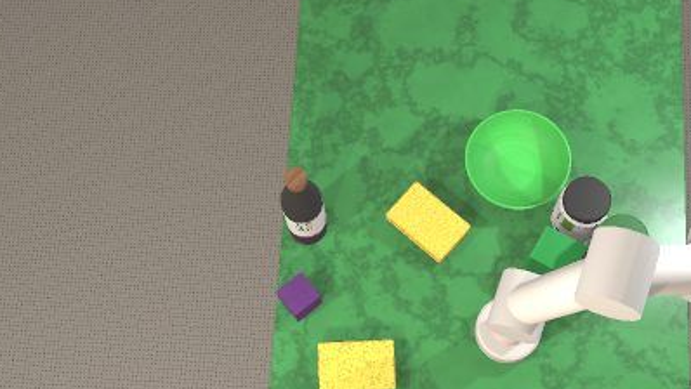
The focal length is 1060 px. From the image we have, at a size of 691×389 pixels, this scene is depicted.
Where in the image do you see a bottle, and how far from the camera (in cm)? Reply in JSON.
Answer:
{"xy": [302, 207], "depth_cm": 148.6}

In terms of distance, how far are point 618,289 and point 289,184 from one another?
50.1cm

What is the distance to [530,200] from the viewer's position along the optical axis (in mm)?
1625

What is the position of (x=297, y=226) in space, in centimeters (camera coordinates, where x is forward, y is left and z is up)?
(154.6, 7.0, -4.7)

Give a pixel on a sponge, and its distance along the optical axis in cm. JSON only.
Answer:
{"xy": [427, 223], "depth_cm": 160.5}

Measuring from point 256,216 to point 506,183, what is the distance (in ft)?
2.930

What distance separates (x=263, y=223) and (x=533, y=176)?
0.903 m

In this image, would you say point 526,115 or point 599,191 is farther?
point 526,115

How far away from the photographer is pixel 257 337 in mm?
2328

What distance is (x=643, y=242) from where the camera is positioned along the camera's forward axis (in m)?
1.108

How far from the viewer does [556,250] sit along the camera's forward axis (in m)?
1.539

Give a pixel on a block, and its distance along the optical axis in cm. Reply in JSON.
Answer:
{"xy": [554, 252], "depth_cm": 153.8}

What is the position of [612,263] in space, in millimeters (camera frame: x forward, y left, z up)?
(1103, -278, -72)

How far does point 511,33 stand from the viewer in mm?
1734

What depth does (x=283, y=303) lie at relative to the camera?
1585mm

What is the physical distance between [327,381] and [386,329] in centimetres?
12.4

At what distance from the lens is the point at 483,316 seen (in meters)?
1.554

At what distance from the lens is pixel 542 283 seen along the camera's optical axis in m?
1.269
